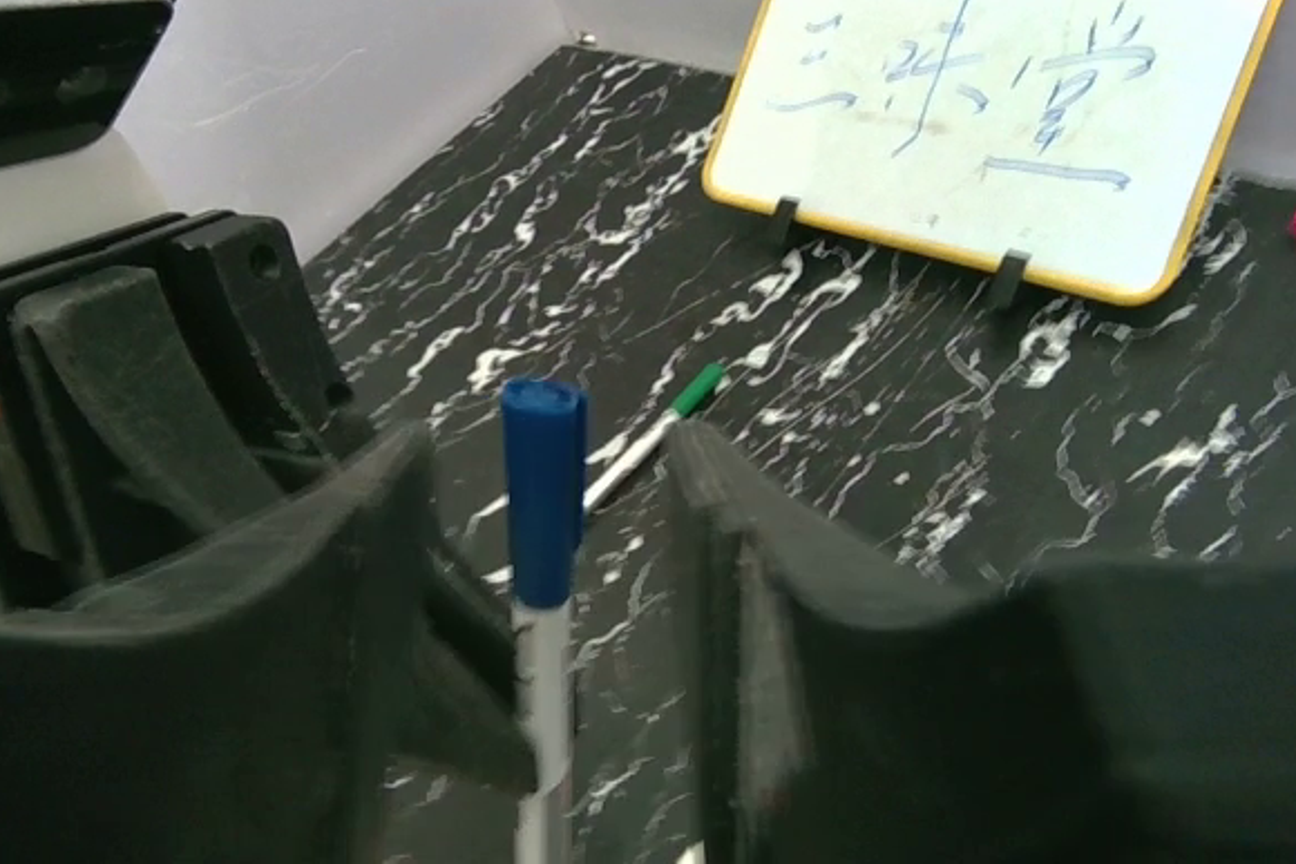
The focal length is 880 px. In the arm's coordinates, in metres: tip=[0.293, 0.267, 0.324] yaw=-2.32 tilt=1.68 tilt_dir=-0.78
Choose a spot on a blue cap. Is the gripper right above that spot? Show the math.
Blue cap: at (544, 411)
Where the gripper would land: (550, 435)
Error right in the image ≈ 0.004 m
Error up in the image ≈ -0.007 m (as if seen from straight overhead; perspective puts the point's pixel above the landing spot)
Image right, in the arm's axes = (cos(yaw), sin(yaw)) = (cos(-2.32), sin(-2.32)) = (-0.681, -0.732)
Image up, in the arm's axes = (-sin(yaw), cos(yaw)) = (0.732, -0.681)
Move = error right × image right + error up × image up = 0.004 × (-0.681, -0.732) + (-0.007) × (0.732, -0.681) = (-0.008, 0.002) m
Target = tip + move = (0.293, 0.267) + (-0.008, 0.002) = (0.285, 0.269) m
Distance to move = √((-0.008)² + 0.002²) = 0.008 m
Lined up (within 0.02 m)? 0.008 < 0.02, so yes
